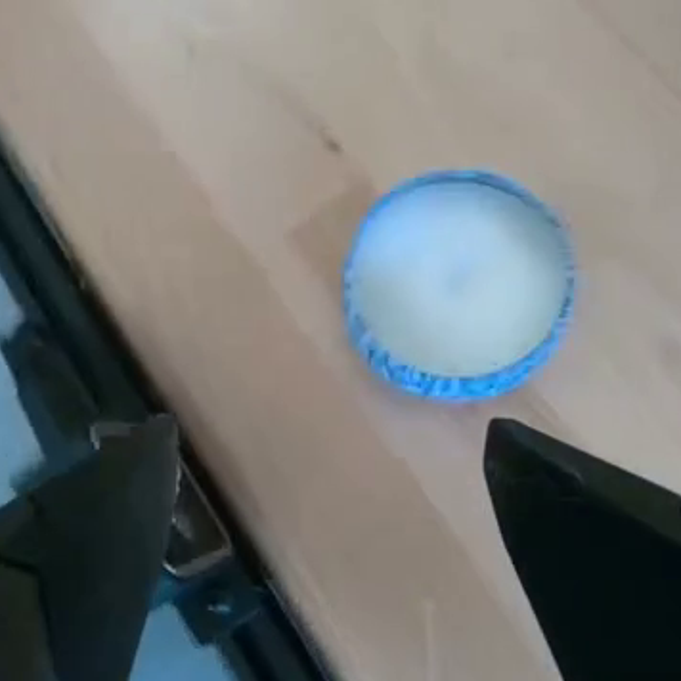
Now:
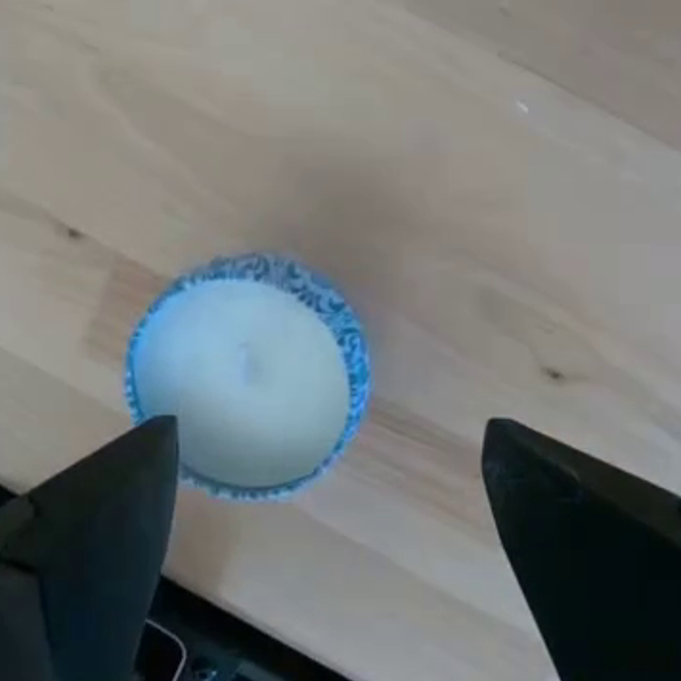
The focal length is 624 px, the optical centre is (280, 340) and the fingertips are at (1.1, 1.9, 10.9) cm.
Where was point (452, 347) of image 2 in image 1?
[622, 376]
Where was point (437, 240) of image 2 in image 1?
[643, 278]
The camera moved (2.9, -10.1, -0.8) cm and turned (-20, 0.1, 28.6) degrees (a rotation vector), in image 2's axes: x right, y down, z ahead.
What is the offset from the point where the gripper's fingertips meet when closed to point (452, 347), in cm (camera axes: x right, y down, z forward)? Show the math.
Same point in image 1: (622, 376)
Lens distortion: small
Without the rotation = (622, 376) rotated by (20, -0.1, -28.6) degrees = (569, -27)
Parallax in y = -27 - 347 = -374 px
Pixels from centre = -27 - 340 = -367 px
Depth = (focal length * move down - pixels from centre * move ahead) / parallax = (624 * (-10.1) - (-367) * (-0.8)) / (-374) = (-6302.4 - 293.6) / (-374) = -6596 / (-374) = 17.6 cm
Right of the camera = (x - centre x) * depth / focal length = (452 - 280) * 17.6 / 624 = 4.9 cm
Down from the camera = (y - centre y) * depth / focal length = (347 - 340) * 17.6 / 624 = 0.2 cm
From the fingertips = (right, down, depth) - fingertips = (4.9, 0.2, 17.6) - (1.1, 1.9, 10.9) = (3.8, -1.7, 6.7) cm
If I closed now, would that point be between the fingertips? no
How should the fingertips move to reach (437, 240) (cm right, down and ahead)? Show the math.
Same point in image 1: (643, 278)
Lens distortion: small
Without the rotation = (643, 278) rotated by (20, -0.1, -28.6) degrees = (555, -155)
Parallax in y = -155 - 240 = -395 px
Pixels from centre = -155 - 340 = -495 px
Depth = (focal length * move down - pixels from centre * move ahead) / parallax = (624 * (-10.1) - (-495) * (-0.8)) / (-395) = (-6302.4 - 396) / (-395) = -6698.4 / (-395) = 17.0 cm
Right of the camera = (x - centre x) * depth / focal length = (437 - 280) * 17.0 / 624 = 4.3 cm
Down from the camera = (y - centre y) * depth / focal length = (240 - 340) * 17.0 / 624 = -2.7 cm
From the fingertips = (right, down, depth) - fingertips = (4.3, -2.7, 17.0) - (1.1, 1.9, 10.9) = (3.2, -4.6, 6.1) cm
If I closed now, would that point be between the fingertips? no
